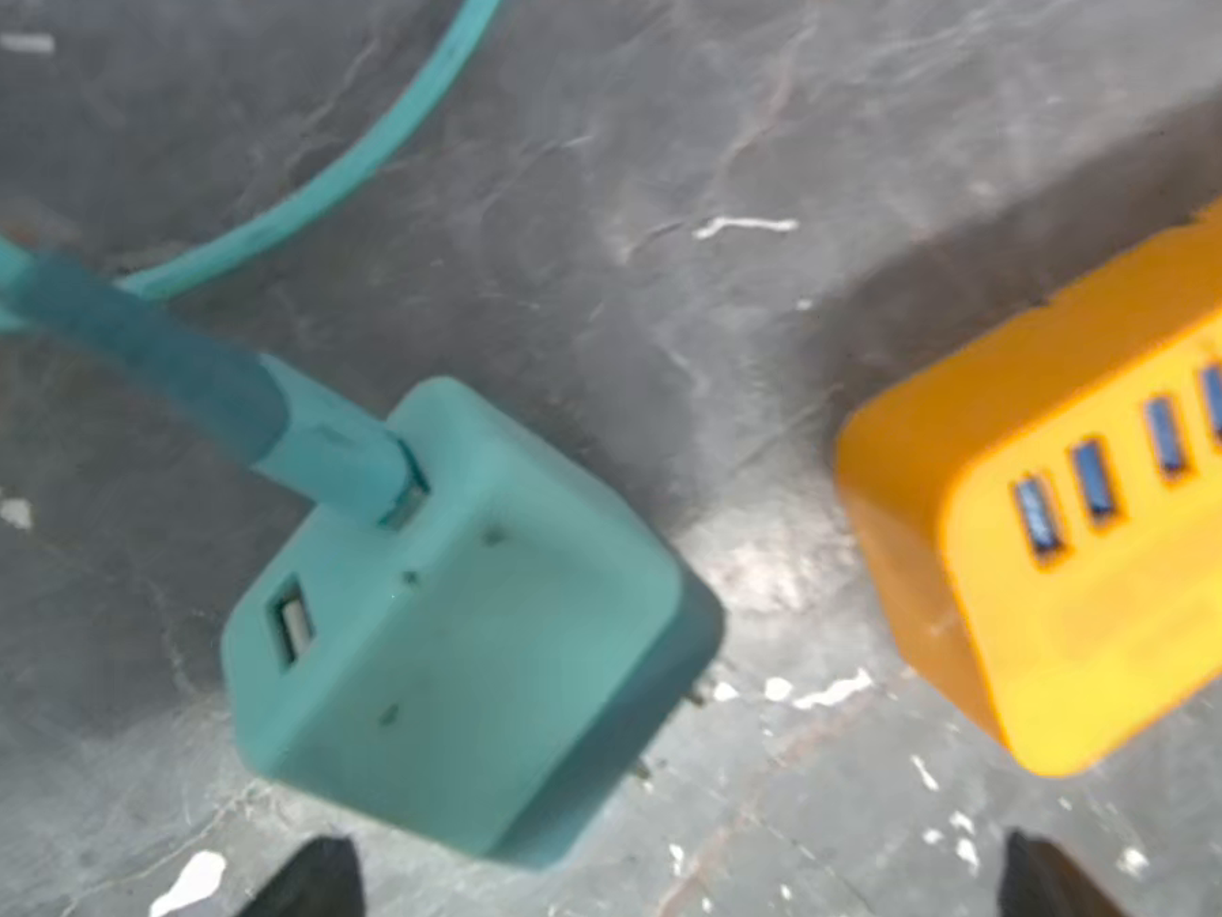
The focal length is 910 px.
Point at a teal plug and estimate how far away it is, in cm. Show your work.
Location: (467, 625)
Edges: (300, 526), (622, 775)
Apparent size = √((622 − 300)² + (775 − 526)²) = 407 px
True size ≈ 4.8 cm
Depth = focal length × true size / apparent size = 910 × 4.8 / 407 = 10.7 cm
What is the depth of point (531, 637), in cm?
10.4
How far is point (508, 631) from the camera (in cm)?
10.3
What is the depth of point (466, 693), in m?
0.103
